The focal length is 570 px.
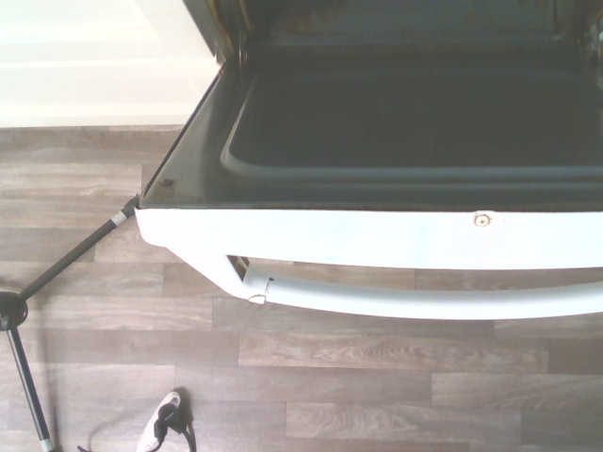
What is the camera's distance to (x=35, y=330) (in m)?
1.11

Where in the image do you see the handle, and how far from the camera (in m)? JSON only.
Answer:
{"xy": [424, 299], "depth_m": 0.446}

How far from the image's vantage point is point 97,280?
1.11 m

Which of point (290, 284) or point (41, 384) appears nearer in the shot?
point (290, 284)

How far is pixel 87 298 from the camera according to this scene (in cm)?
111.2

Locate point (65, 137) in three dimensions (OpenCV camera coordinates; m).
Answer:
(-0.472, -0.167, 1.147)

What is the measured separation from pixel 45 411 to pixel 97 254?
0.31 metres

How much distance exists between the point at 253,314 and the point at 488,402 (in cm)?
46.8

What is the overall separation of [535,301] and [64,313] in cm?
93.2

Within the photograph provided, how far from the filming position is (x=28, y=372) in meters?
1.06

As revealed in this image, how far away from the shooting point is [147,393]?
3.603ft

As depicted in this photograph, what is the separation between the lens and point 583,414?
1.06 meters

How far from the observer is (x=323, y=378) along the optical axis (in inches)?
42.78

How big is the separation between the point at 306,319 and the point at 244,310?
0.397ft

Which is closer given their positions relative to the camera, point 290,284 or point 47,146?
point 290,284

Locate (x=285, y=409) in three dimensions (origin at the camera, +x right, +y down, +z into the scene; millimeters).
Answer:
(-32, 358, 1087)

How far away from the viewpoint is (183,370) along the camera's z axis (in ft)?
3.60
